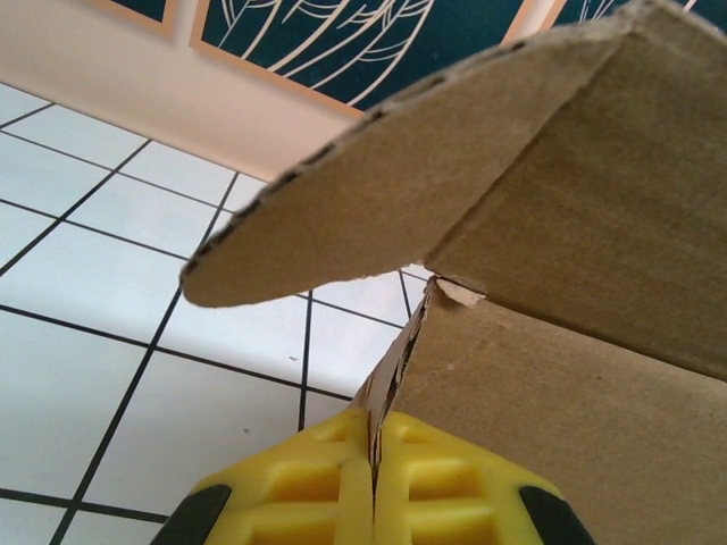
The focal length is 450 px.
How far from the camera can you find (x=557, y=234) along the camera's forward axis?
64mm

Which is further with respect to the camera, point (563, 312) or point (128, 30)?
point (128, 30)

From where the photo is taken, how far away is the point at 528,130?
52 mm

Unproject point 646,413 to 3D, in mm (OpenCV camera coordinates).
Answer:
(59, 29, 91)

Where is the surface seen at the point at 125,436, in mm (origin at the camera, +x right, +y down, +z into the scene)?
(-120, 82, 226)

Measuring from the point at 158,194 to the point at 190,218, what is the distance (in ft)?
0.14

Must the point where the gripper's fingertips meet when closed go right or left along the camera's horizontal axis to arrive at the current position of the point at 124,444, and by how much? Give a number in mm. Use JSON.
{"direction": "left", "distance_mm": 120}

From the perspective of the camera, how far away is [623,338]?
0.08m

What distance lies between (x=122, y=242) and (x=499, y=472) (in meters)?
0.35

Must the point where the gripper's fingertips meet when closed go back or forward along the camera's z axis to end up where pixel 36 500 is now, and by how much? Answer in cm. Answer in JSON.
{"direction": "forward", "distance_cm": 9.6}

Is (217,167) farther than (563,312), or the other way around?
(217,167)

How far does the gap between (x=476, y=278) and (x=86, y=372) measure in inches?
9.76

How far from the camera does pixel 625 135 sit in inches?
2.10

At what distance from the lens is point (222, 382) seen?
0.28m

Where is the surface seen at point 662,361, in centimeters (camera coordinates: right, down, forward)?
(5.7, 1.6, 8.3)

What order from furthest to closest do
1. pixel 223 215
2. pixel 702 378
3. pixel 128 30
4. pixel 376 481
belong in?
pixel 128 30 → pixel 223 215 → pixel 702 378 → pixel 376 481

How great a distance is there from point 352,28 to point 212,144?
0.696 feet

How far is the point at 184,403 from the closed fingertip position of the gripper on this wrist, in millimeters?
195

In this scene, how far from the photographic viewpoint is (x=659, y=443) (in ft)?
0.32

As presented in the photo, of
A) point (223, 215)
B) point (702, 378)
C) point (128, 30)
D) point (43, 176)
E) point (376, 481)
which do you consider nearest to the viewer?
point (376, 481)

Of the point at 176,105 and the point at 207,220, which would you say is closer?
the point at 207,220

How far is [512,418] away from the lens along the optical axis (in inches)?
3.61

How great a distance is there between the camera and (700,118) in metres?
0.05

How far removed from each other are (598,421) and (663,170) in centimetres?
5.8

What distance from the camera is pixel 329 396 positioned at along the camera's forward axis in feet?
1.00

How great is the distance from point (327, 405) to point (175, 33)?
432 mm

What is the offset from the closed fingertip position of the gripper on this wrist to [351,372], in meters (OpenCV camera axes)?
(-0.009, 0.038, 0.240)
